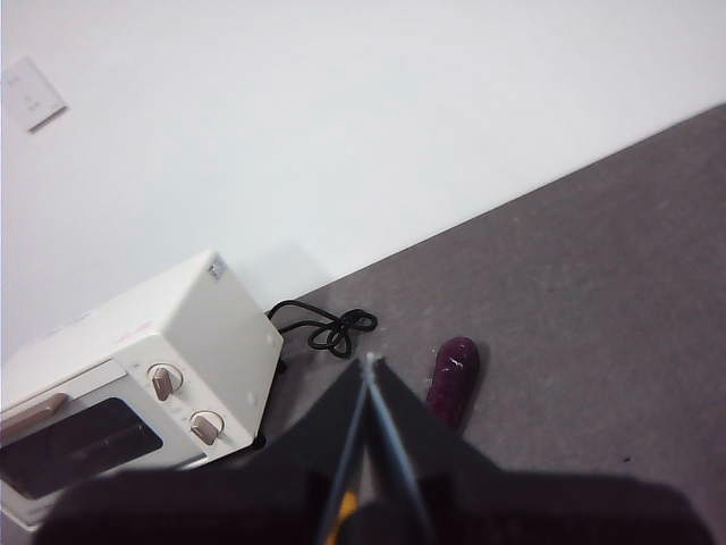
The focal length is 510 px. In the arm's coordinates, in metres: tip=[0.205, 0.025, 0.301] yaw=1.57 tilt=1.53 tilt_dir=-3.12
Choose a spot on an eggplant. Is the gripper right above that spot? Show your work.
Eggplant: pixel (454, 380)
Where the gripper would land: below the image
Error right in the image ≈ -0.022 m
Error up in the image ≈ 0.305 m
Image right, in the arm's axes = (cos(yaw), sin(yaw)) = (cos(1.57), sin(1.57)) = (0.001, 1.000)
Image up, in the arm's axes = (-sin(yaw), cos(yaw)) = (-1.000, 0.001)
Move = error right × image right + error up × image up = -0.022 × (0.001, 1.000) + 0.305 × (-1.000, 0.001) = (-0.305, -0.022) m
New position = tip + move = (0.205, 0.025) + (-0.305, -0.022) = (-0.100, 0.003) m
Length of the move = √((-0.305)² + (-0.022)²) = 0.306 m
Lined up (within 0.02 m)? 0.306 ≥ 0.02, so no
